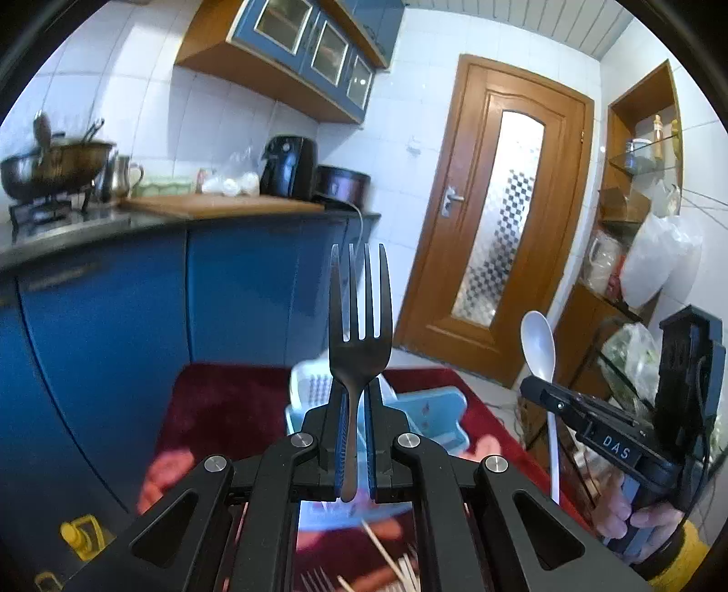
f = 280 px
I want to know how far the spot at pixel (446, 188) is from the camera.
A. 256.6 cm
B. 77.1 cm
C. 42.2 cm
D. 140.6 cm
D.

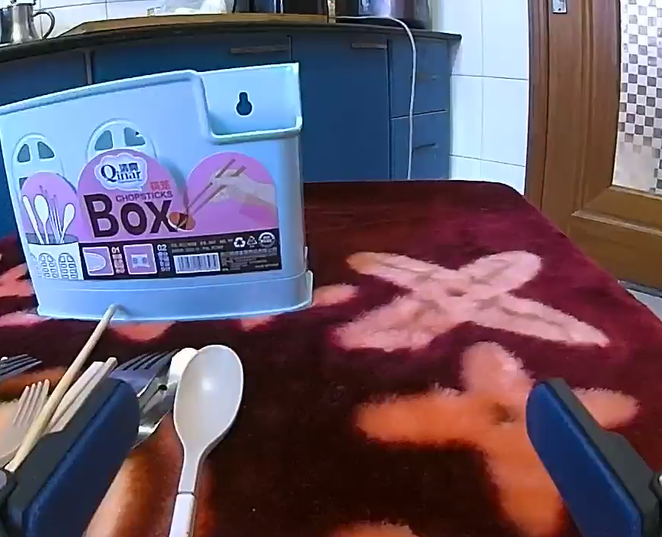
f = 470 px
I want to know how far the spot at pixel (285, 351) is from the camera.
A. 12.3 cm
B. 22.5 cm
B.

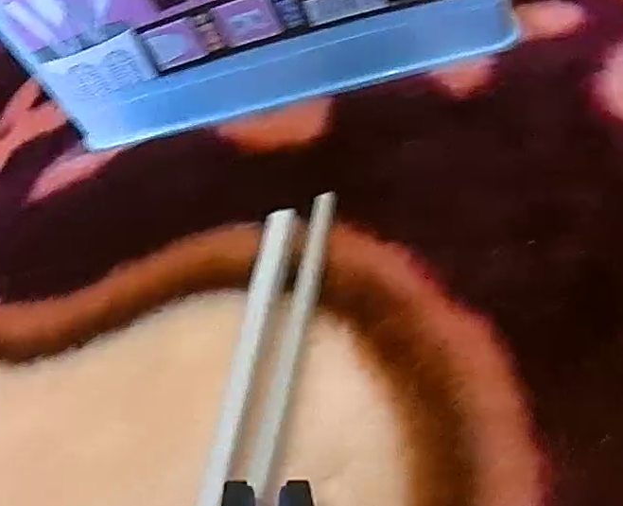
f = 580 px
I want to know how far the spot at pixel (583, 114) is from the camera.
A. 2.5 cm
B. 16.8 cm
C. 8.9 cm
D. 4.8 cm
B.

